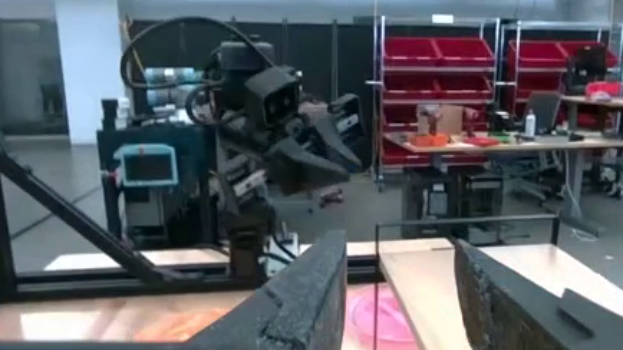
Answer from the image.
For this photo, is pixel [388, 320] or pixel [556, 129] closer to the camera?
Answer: pixel [388, 320]
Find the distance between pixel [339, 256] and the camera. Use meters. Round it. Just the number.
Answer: 0.1
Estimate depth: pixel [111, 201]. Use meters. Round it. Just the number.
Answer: 2.7
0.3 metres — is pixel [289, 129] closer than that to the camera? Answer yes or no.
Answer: No.
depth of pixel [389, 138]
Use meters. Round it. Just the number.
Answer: 3.4
